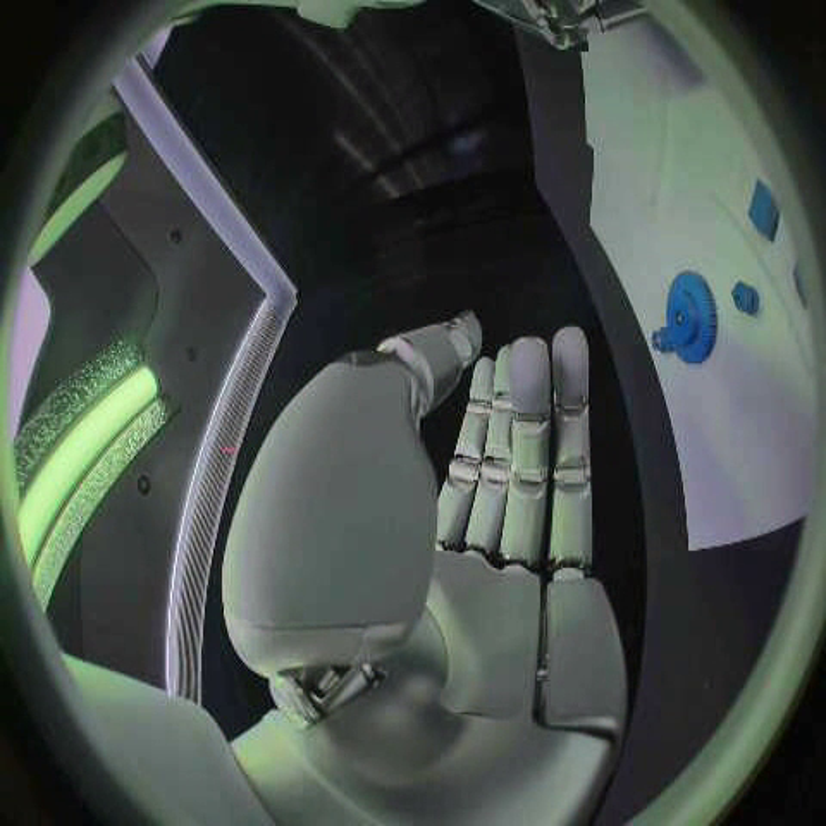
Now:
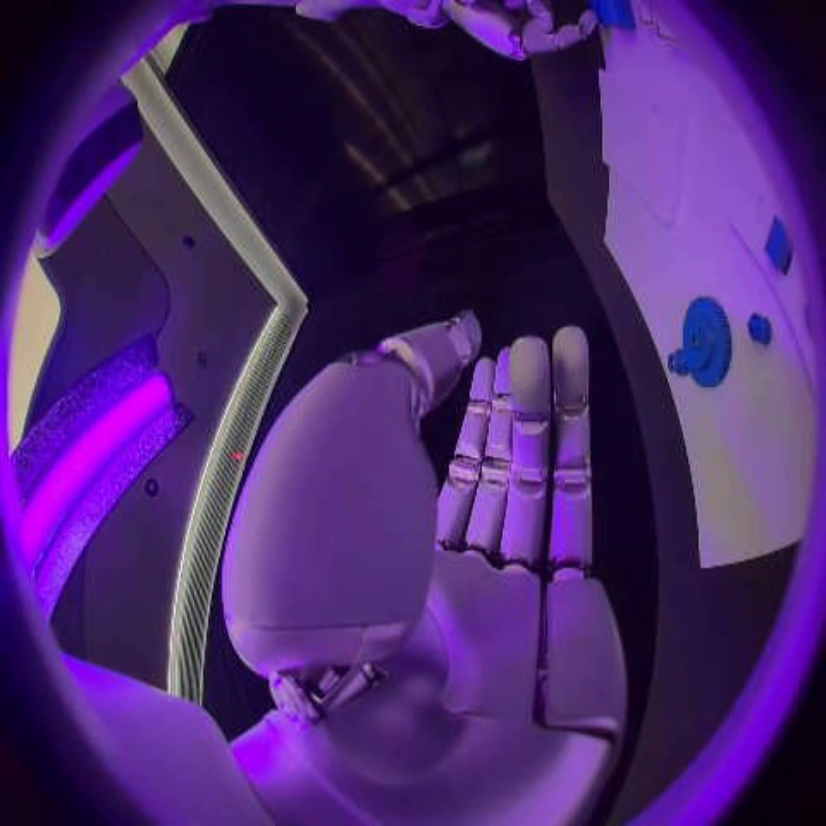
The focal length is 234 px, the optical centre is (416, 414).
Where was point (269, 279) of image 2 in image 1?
[257, 270]
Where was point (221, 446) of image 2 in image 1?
[212, 440]
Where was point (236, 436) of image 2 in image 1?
[228, 430]
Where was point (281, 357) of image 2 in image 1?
[270, 348]
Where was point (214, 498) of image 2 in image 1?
[206, 493]
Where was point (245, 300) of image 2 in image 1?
[233, 292]
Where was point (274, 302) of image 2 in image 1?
[263, 293]
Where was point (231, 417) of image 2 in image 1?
[221, 411]
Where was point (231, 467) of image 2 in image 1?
[222, 461]
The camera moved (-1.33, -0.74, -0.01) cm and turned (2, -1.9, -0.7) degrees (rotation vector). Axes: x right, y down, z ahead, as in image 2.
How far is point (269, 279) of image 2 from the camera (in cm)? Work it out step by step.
Match in image 1: (257, 270)
Lens distortion: too large to triangulate
Depth by eye ≈ 161.2 cm
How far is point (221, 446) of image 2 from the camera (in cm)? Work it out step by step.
Match in image 1: (212, 440)
Lens distortion: too large to triangulate
Depth by eye ≈ 130.2 cm
